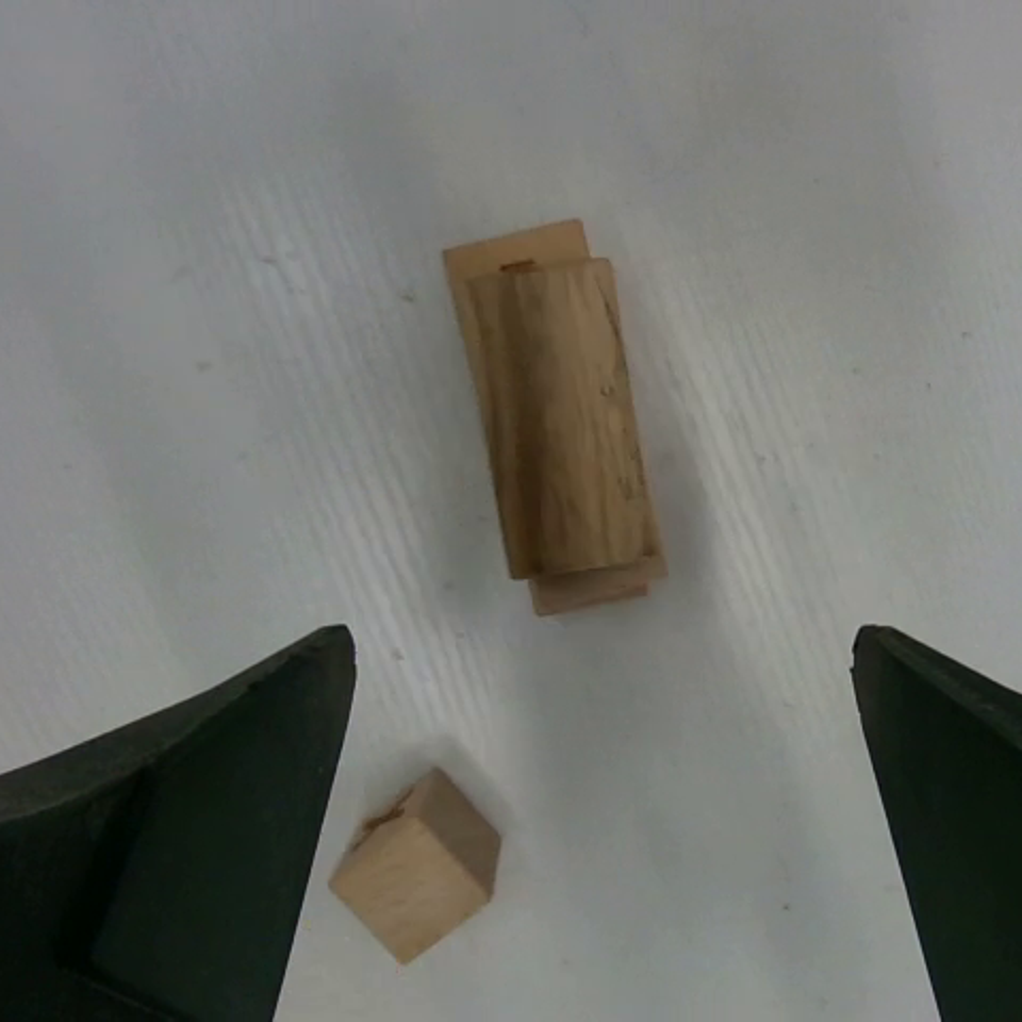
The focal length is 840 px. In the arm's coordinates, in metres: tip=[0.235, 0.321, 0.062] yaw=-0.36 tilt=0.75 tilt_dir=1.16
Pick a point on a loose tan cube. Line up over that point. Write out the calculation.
Loose tan cube: pixel (416, 863)
Going straight down, the gripper lands at: (603, 583)
Gap right in the image: about -0.047 m
Gap up in the image: about -0.072 m
Image right, in the arm's axes = (cos(yaw), sin(yaw)) = (cos(-0.36), sin(-0.36)) = (0.936, -0.352)
Image up, in the arm's axes = (-sin(yaw), cos(yaw)) = (0.352, 0.936)
Move = gap right * image right + gap up * image up = -0.047 * (0.936, -0.352) + (-0.072) * (0.352, 0.936) = (-0.069, -0.051) m
New position = tip + move = (0.235, 0.321) + (-0.069, -0.051) = (0.166, 0.270) m
Distance to move = sqrt((-0.069)^2 + (-0.051)^2) = 0.086 m
Lined up to begin with (within 0.02 m)? 0.086 >= 0.02, so no
